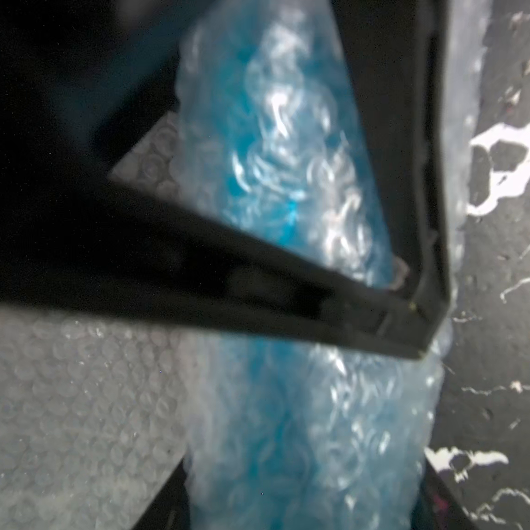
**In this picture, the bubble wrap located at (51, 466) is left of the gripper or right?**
left

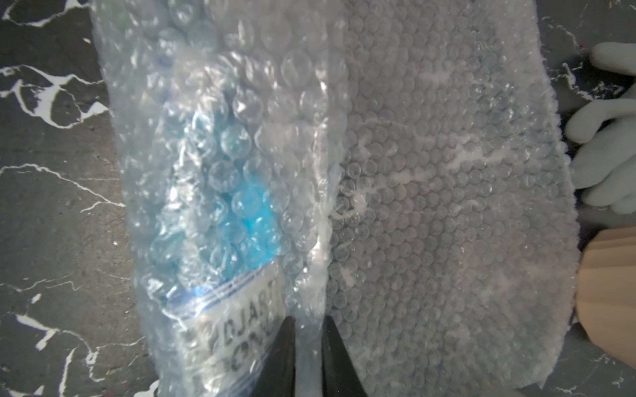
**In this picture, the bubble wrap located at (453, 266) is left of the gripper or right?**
right

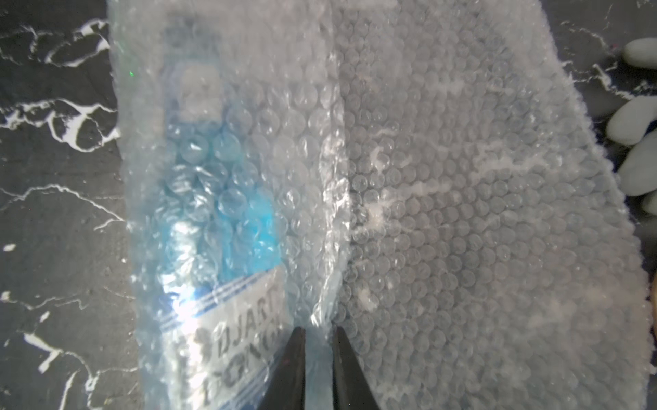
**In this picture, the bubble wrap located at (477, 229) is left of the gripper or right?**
right

